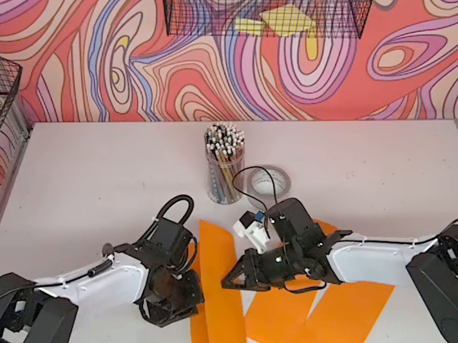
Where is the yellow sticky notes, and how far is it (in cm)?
(284, 19), 93.1 cm
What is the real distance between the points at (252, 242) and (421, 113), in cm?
67.9
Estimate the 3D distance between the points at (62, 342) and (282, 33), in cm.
63.0
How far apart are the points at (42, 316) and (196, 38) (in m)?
0.772
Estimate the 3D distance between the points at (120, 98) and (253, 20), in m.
0.497
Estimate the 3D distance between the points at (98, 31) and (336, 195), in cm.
65.8
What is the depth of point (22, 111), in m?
1.216
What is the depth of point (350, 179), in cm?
112.1
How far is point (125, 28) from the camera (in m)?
1.061
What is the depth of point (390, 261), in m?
0.596
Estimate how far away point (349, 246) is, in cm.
68.8
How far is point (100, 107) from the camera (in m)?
1.232
